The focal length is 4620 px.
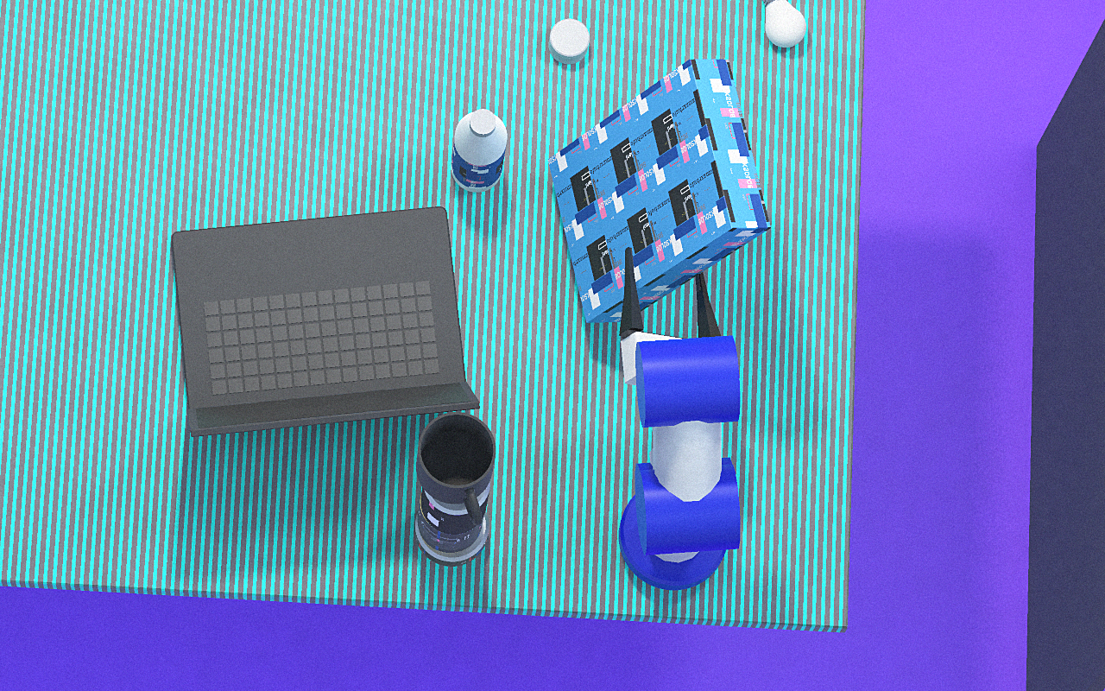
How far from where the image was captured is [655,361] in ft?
16.458

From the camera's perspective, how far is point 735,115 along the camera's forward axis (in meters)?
5.171

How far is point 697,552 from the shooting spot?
5300 mm

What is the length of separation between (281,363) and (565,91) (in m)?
0.474

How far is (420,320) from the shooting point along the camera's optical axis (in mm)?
5376

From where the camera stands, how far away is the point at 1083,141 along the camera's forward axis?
583.8cm

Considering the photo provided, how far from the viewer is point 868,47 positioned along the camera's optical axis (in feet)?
20.573

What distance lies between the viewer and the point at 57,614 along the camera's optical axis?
6.014 meters

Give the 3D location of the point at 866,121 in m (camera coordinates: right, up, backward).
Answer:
(0.424, 0.302, -6.244)

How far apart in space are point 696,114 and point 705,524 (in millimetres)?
460

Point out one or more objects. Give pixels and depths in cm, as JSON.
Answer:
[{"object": "box", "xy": [659, 189], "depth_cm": 521.7}, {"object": "mug", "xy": [457, 460], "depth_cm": 508.4}]

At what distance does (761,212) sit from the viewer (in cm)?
514.2

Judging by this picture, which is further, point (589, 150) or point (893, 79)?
point (893, 79)

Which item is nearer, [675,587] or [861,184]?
[675,587]

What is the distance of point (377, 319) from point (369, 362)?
0.053m

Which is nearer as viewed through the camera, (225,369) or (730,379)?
(730,379)

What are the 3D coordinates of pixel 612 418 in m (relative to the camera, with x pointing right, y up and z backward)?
(0.070, -0.085, -5.373)

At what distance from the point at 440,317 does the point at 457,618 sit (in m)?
0.768
